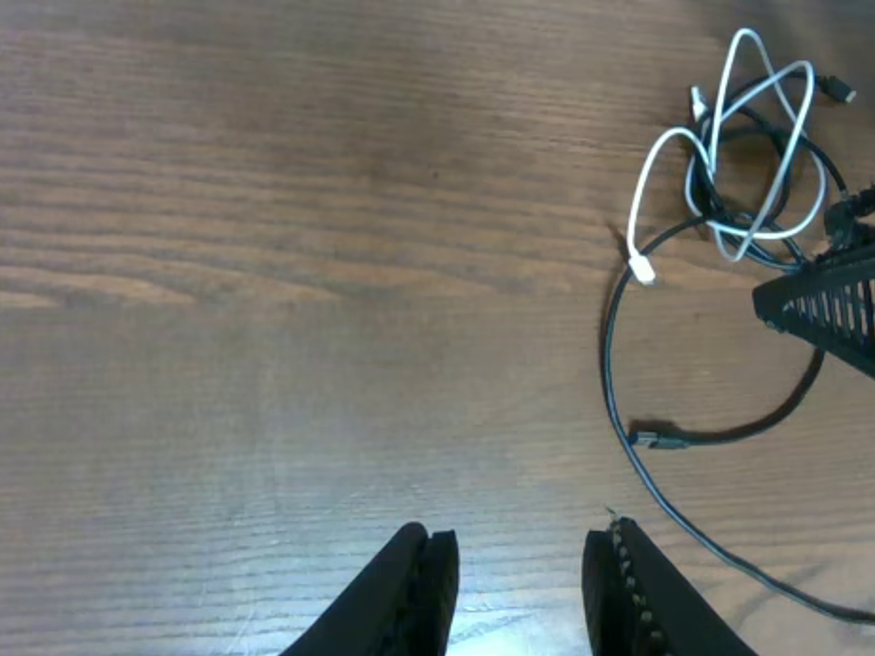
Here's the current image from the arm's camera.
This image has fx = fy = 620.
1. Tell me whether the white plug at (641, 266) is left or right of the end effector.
Right
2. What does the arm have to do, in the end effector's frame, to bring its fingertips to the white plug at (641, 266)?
Right: 7.3 cm, down: 5.2 cm and forward: 28.6 cm
